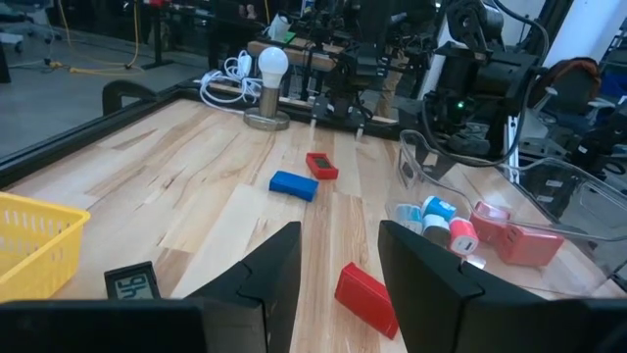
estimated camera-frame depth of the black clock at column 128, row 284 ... 250 millimeters.
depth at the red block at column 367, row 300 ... 270 millimeters.
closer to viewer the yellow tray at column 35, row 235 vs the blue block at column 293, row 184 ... The yellow tray.
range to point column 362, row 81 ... 673 millimeters.
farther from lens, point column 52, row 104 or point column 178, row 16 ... Point column 178, row 16.
